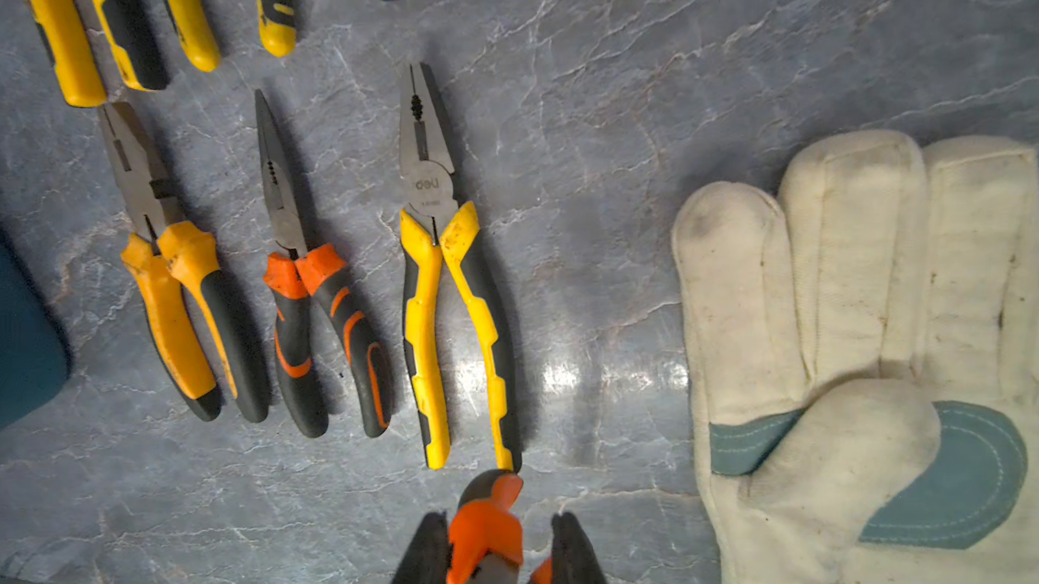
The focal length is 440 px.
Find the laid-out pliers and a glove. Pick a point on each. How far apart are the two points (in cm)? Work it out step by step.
Laid-out pliers: pixel (172, 250), depth ≈ 21.6 cm
Glove: pixel (898, 317), depth ≈ 15.1 cm
Offset across the image ≈ 30.1 cm
Depth offset = 21.6 - 15.1 = 6.5 cm
Straight-line distance = √(offset across the image² + depth offset²) = √(30.1² + 6.5²) = 30.8 cm
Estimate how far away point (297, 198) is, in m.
0.20
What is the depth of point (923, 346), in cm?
15.6
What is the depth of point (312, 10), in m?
0.18
